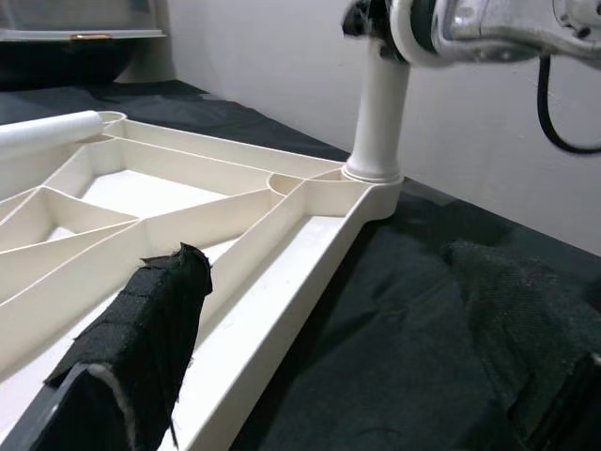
**Question:** Depth check: which is nearer the camera, the surface at (431, 58) or the surface at (397, 429)?
**Answer:** surface at (397, 429)

**Question:** distance camera the surface at (147, 248)
In millimetres, please. Number only.
**Answer:** 262

**Question:** what depth is the surface at (145, 404) at
In millimetres, please. Number only.
**Answer:** 65

**Question:** Which one is less deep in the scene, the surface at (146, 27) or the surface at (141, 417)?
**Answer:** surface at (141, 417)

**Question:** Give me the range from the camera to the surface at (96, 134). In millimetres, please. Number only.
**Answer:** 404

**Question:** how far apart the surface at (146, 27) and the surface at (96, 134)
In millimetres, please. Number only.
**Answer:** 558

